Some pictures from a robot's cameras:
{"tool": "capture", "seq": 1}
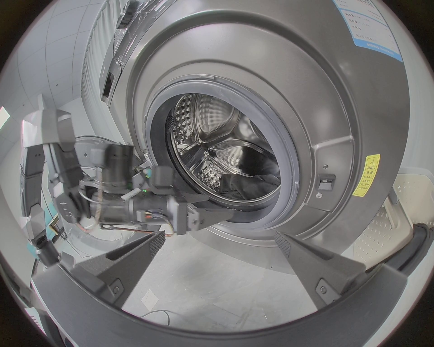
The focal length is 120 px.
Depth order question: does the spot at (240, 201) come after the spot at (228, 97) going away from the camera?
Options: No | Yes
Yes
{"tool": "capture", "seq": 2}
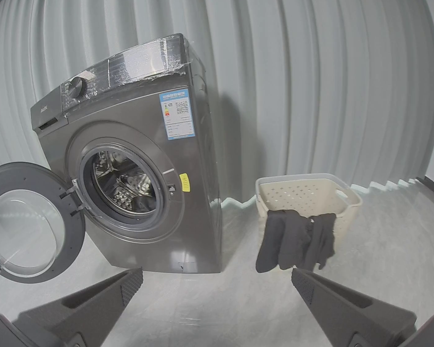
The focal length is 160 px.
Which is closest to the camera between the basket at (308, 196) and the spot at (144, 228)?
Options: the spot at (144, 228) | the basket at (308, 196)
the spot at (144, 228)
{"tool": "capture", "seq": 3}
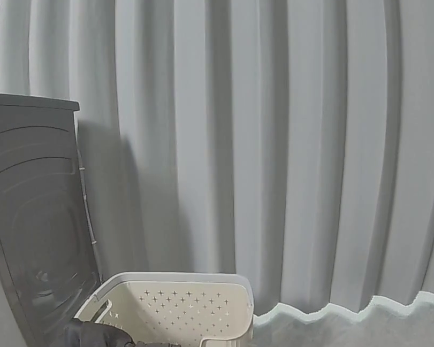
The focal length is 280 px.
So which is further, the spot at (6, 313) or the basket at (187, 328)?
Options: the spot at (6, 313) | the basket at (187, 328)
the basket at (187, 328)
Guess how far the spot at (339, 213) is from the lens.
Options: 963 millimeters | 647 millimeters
963 millimeters
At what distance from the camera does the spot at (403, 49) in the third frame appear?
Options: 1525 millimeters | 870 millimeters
870 millimeters
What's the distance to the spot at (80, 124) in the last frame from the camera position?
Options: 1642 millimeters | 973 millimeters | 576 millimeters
973 millimeters
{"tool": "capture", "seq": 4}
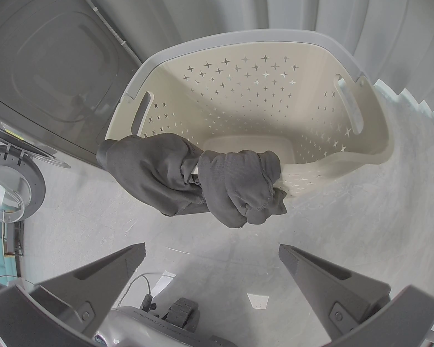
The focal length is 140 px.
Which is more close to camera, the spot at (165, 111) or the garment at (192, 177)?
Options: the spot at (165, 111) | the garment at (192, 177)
the garment at (192, 177)
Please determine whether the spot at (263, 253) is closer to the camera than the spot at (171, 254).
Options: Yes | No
Yes
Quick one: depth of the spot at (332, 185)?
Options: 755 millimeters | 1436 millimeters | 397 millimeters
397 millimeters
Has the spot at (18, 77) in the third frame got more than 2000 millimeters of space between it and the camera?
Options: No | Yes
No
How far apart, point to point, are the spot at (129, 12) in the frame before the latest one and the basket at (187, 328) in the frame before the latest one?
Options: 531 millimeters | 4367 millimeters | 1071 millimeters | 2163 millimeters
1071 millimeters
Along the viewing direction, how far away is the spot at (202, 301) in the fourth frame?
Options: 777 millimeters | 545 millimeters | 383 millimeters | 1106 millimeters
383 millimeters
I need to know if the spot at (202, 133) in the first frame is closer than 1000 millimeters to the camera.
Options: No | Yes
Yes
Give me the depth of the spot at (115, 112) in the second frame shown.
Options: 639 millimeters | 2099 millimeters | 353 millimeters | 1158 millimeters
353 millimeters
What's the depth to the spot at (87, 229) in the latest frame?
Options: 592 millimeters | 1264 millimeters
592 millimeters
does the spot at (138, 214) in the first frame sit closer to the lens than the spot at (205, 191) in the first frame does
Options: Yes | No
Yes
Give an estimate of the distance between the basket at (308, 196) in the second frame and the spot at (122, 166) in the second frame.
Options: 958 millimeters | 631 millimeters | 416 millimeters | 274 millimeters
958 millimeters
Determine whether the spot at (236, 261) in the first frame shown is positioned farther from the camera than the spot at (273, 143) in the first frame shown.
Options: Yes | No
Yes
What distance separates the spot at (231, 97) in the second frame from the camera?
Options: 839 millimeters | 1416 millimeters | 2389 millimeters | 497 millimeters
839 millimeters
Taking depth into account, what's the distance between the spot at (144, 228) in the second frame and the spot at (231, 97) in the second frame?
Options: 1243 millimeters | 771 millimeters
771 millimeters
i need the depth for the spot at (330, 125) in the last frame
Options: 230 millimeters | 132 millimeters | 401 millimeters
230 millimeters
